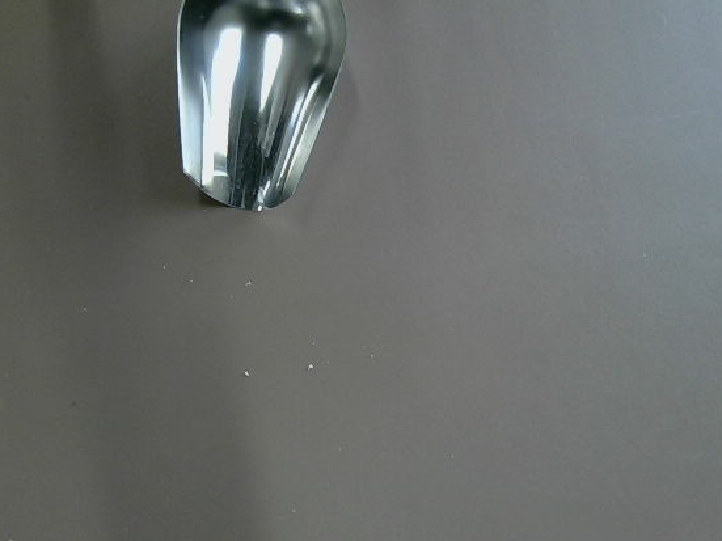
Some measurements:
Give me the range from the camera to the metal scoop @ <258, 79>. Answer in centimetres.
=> The camera is 35.8 centimetres from the metal scoop @ <258, 79>.
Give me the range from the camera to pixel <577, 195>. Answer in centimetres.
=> The camera is 38.2 centimetres from pixel <577, 195>.
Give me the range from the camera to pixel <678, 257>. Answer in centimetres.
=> The camera is 38.2 centimetres from pixel <678, 257>.
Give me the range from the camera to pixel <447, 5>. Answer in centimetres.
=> The camera is 38.5 centimetres from pixel <447, 5>.
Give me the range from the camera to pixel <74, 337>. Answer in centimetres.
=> The camera is 37.2 centimetres from pixel <74, 337>.
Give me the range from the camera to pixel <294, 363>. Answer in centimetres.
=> The camera is 37.4 centimetres from pixel <294, 363>.
